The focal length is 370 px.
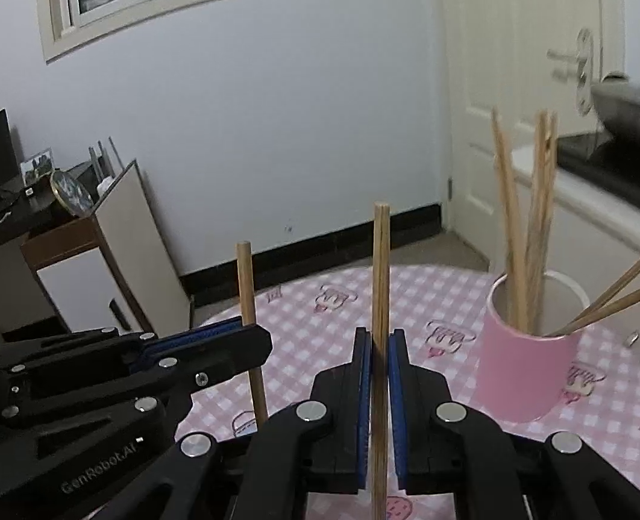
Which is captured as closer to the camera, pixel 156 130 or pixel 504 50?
pixel 504 50

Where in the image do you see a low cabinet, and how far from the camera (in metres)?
(95, 252), 0.932 metres

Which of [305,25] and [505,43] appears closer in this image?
[505,43]

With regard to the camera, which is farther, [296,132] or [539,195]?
[296,132]

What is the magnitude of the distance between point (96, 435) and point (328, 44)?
5.237 ft

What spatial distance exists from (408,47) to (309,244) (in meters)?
1.038

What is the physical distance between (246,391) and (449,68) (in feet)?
5.039

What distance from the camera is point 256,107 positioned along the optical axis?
1.447 metres

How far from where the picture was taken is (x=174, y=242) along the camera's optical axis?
165.5cm

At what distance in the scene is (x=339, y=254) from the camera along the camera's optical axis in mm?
1837

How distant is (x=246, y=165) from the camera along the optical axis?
5.138 feet

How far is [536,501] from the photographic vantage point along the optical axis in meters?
0.056

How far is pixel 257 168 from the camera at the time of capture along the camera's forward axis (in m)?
1.583

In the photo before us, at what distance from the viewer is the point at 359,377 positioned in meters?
0.092

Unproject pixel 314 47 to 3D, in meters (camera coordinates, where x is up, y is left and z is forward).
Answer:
(0.870, 0.047, 1.365)

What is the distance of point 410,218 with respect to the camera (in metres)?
1.862

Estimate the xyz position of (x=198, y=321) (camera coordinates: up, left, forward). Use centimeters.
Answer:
(-27.5, 55.2, 160.8)

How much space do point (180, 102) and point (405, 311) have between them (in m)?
1.362

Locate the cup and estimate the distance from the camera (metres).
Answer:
(522,372), 0.230 metres
